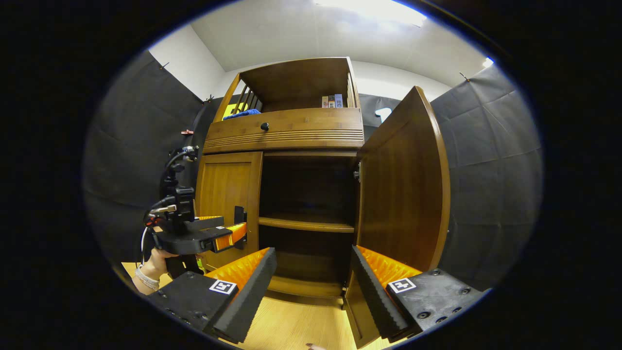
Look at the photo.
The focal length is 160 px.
1. So which is further, the blue cloth at column 242, row 113 or the shoe cabinet at column 286, row 129?
the blue cloth
2. So which is further, the spot at column 286, row 134 or the spot at column 405, row 190?
the spot at column 286, row 134
3. So which is further, the spot at column 339, row 103 or the spot at column 238, row 278?
the spot at column 339, row 103
